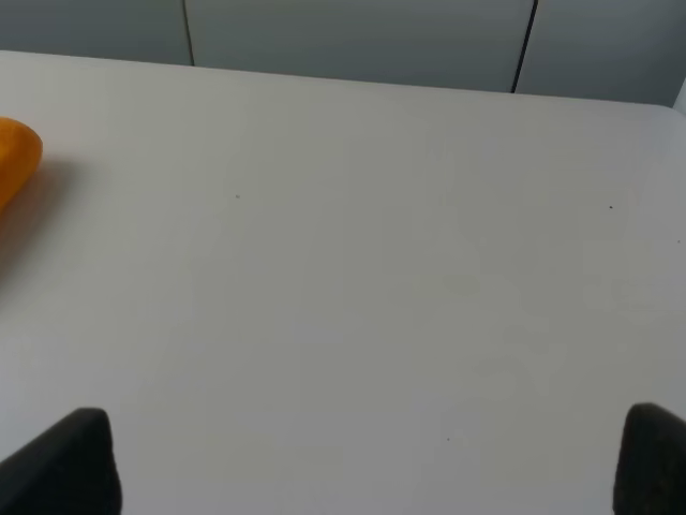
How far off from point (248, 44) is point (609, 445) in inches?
22.73

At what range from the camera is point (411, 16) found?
0.71m

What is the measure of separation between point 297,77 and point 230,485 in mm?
385

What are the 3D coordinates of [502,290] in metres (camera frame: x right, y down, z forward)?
(0.110, 0.021, 0.459)

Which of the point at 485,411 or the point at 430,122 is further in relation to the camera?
the point at 430,122

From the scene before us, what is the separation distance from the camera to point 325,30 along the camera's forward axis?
729 mm

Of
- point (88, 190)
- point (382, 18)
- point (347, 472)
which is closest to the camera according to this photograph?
point (347, 472)

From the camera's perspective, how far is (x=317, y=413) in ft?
1.26

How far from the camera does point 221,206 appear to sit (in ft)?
1.63

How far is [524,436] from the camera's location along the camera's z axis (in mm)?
381

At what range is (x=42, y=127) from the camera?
0.54m

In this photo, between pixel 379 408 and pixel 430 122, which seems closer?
pixel 379 408

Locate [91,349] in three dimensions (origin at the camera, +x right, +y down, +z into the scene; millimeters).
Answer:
(-157, 55, 407)

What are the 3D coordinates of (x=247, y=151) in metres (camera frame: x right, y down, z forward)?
(-0.081, -0.089, 0.540)

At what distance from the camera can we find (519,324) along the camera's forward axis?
0.44 m

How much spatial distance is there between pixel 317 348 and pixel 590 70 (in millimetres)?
490

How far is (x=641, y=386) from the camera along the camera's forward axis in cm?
41.0

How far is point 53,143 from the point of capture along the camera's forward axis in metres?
0.53

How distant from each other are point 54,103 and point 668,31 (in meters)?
0.60

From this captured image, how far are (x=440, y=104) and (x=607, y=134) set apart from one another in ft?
0.49

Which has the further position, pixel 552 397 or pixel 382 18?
pixel 382 18

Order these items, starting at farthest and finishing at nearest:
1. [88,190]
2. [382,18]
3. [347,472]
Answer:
[382,18] > [88,190] > [347,472]

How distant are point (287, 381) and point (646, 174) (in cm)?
35.8
